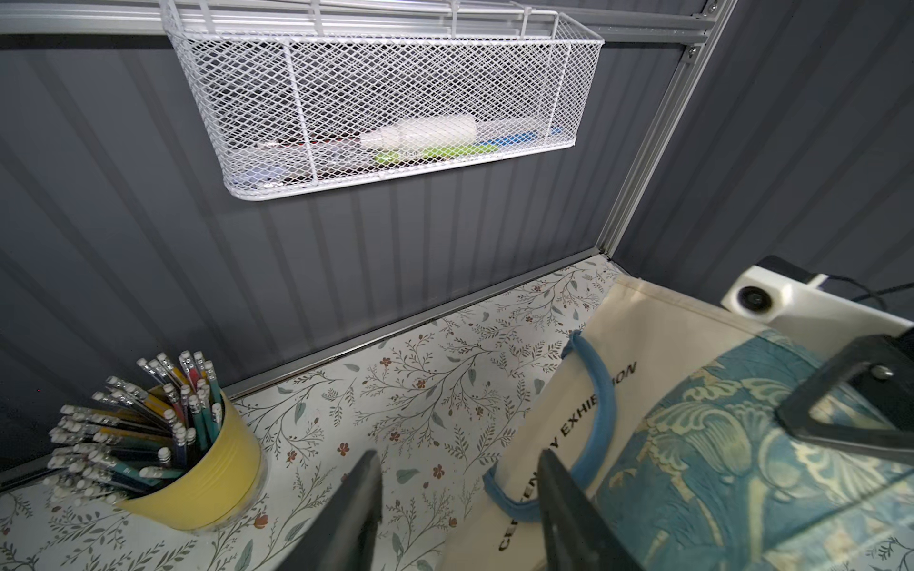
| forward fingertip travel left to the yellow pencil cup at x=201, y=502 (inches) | 5.1 |
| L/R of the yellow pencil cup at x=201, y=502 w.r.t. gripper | left |
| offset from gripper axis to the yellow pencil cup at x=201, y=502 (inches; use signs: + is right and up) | -10.1, -9.4 |
